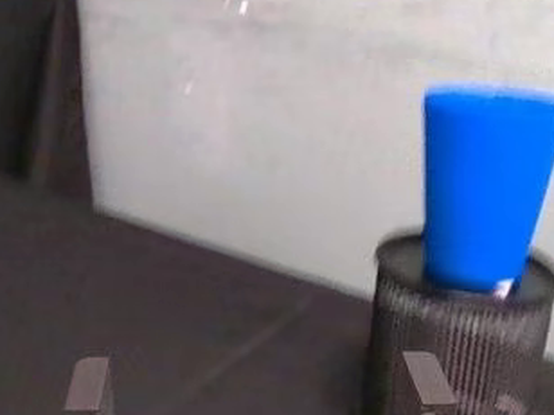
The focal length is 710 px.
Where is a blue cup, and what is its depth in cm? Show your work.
Pixel: (490, 137)
Edges: (425, 189), (545, 189)
Size in pixels = 545 - 425 = 120 px
Physical size ≈ 5.0 cm
Depth = focal length · physical size / size in pixels = 710 · 5.0 / 120 = 29.6 cm
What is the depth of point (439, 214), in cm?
31.8
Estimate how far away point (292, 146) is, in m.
0.861
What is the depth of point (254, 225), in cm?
92.1
